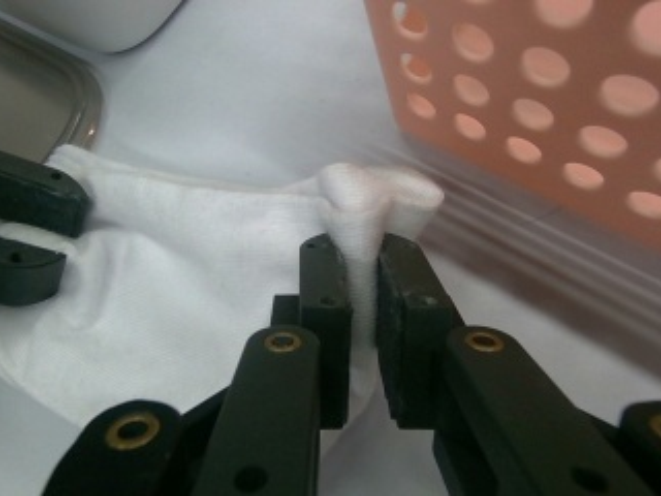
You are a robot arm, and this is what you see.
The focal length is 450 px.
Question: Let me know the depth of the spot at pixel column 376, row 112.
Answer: 6.1 inches

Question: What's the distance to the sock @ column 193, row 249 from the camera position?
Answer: 5.1 inches

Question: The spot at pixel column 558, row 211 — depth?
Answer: 5.0 inches

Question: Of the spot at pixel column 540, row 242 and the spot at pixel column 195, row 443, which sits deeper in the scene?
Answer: The spot at pixel column 540, row 242

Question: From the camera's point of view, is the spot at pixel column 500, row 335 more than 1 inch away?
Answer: Yes

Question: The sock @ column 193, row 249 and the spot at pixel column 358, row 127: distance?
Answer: 2.7 inches

